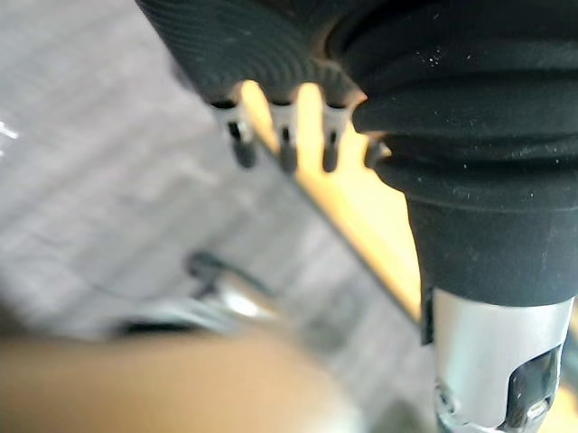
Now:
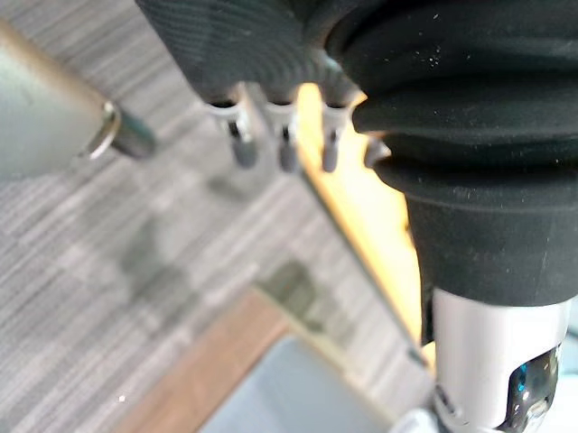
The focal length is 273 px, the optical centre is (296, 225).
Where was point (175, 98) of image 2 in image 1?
[265, 251]
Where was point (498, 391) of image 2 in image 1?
on the gripper
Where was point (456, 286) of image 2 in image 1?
on the gripper
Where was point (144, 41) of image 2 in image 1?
[242, 214]
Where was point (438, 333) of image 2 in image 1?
on the gripper
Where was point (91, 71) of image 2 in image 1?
[204, 245]
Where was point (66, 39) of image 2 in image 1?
[188, 225]
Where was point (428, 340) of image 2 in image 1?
on the gripper
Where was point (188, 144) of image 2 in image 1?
[276, 287]
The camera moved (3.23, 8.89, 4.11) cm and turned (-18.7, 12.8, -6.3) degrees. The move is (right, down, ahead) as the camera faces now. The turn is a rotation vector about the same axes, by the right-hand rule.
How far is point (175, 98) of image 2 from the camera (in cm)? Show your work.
Same point in image 1: (265, 251)
Lens distortion: small
With the camera's turn undone = (265, 251) rotated by (18.7, -12.8, 6.3) degrees = (201, 152)
Parallax in y = 152 - 98 = 54 px
Pixels from centre = 152 - 225 = -73 px
Depth = (focal length · move down - pixels from centre · move ahead) / parallax = (273 · 8.89 - (-73) · 4.11) / 54 = (2426.97 - (-300.03)) / 54 = 2727 / 54 = 50.5 cm
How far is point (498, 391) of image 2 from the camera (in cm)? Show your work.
Same point in image 1: it moves with the camera, so can't triangulate
Estimated depth ≈ 8.0 cm
